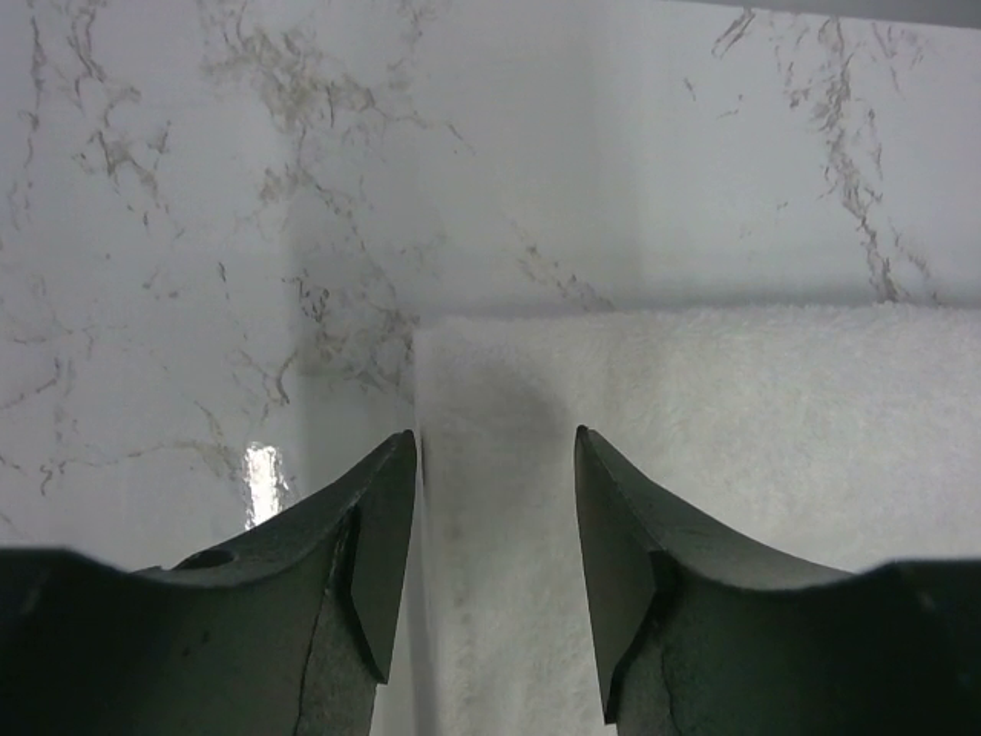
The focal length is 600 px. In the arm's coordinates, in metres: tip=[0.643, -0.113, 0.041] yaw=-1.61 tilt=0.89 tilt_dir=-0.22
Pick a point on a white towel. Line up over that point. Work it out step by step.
White towel: at (819, 428)
Spot straight below the gripper: (486, 440)
Offset right in the image ≈ 0.097 m
Offset up in the image ≈ 0.001 m
Image right, in the arm's axes = (cos(yaw), sin(yaw)) = (cos(-1.61), sin(-1.61)) = (-0.039, -0.999)
Image up, in the arm's axes = (-sin(yaw), cos(yaw)) = (0.999, -0.039)
Move = offset right * image right + offset up * image up = 0.097 * (-0.039, -0.999) + 0.001 * (0.999, -0.039) = (-0.003, -0.097) m
Goal = tip + move = (0.643, -0.113) + (-0.003, -0.097) = (0.640, -0.210) m
Distance to move = sqrt((-0.003)^2 + (-0.097)^2) = 0.097 m
Already lined up (within 0.02 m)? 0.097 >= 0.02, so no
